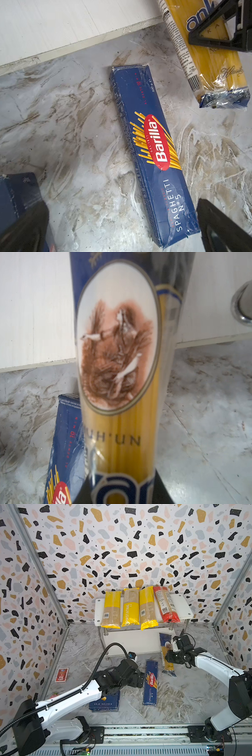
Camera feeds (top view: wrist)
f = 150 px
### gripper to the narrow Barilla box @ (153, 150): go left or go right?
Right

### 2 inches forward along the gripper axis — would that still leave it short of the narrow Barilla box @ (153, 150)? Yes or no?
Yes

